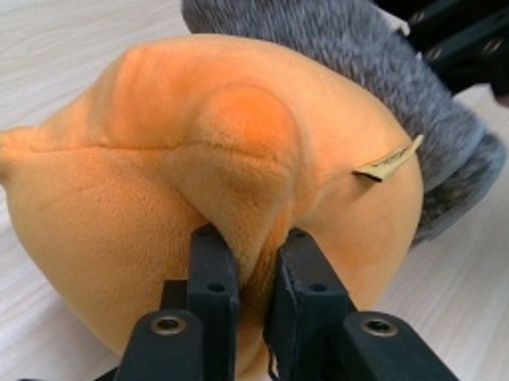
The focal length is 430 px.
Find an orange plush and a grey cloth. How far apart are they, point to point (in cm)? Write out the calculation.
Orange plush: pixel (221, 133), depth ≈ 8.7 cm
Grey cloth: pixel (335, 30), depth ≈ 15.4 cm
Difference across the image ≈ 6.9 cm
Depth difference = 15.4 - 8.7 = 6.7 cm
Straight-line distance = sqrt(difference across the image^2 + depth difference^2) = sqrt(6.9^2 + 6.7^2) = 9.6 cm
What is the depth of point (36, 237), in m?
0.111
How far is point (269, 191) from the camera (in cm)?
8.9
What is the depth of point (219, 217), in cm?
9.4
